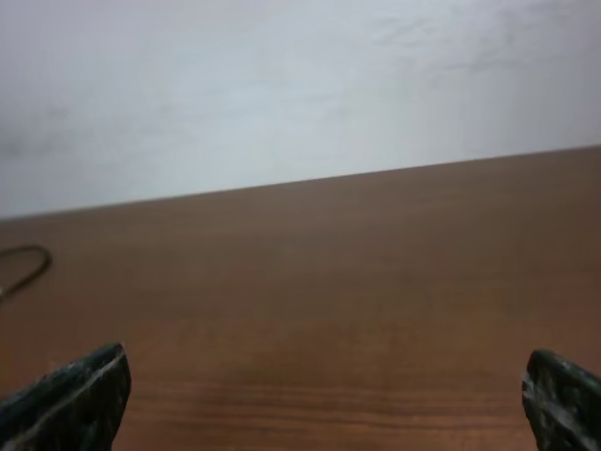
How far is point x=506, y=331 from me, looking through this camera (m)? No need to be exact. Answer in a sentence. The camera is 0.30 metres from point x=506, y=331.
Tell me the distance between the camera and point x=28, y=368. I need it in m. No need to be exact. Answer in a sentence. Its depth is about 0.40 metres.
Which of these is closer to the viewer: point x=512, y=19 or point x=134, y=242? Answer in a sentence. Point x=512, y=19 sits closer.
Find the depth of point x=299, y=291. I need it in m. No need to be exact. Answer in a sentence. It's roughly 0.41 metres from the lens.
closer one? point x=75, y=414 / point x=122, y=148
Answer in a sentence. Point x=75, y=414 is the nearer one.
